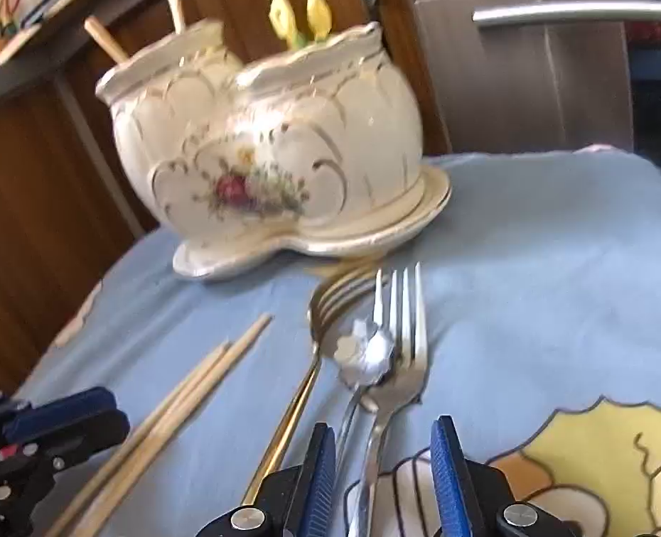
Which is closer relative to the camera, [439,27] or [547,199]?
[547,199]

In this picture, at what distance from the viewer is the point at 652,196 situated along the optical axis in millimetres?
200

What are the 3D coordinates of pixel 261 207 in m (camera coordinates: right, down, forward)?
(-0.038, -0.034, 0.235)

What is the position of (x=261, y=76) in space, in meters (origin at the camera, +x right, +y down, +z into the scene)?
(-0.032, -0.087, 0.183)

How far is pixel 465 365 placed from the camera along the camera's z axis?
15.6 cm

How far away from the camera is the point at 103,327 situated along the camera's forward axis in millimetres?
286

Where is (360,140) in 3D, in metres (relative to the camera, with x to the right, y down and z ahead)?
(0.013, -0.058, 0.193)

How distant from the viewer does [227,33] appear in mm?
432

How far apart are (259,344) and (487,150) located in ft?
1.13

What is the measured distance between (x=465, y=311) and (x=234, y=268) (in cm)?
13.9

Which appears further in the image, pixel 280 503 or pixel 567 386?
pixel 567 386

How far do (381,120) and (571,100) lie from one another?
30.0 cm

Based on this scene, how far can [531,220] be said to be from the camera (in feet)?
0.71

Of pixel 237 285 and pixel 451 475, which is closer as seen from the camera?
pixel 451 475

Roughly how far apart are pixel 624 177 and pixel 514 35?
21.6 cm

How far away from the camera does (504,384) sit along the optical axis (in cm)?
14.2

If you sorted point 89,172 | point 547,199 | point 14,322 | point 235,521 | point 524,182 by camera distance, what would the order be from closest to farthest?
point 235,521 < point 547,199 < point 524,182 < point 14,322 < point 89,172

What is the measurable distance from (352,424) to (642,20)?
0.40 meters

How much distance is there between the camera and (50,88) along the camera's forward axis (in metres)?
0.50

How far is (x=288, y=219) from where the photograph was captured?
23.8cm

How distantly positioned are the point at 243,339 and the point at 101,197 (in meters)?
0.49

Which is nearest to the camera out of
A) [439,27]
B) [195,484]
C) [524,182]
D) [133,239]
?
[195,484]

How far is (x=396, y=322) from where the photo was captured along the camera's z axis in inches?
7.25
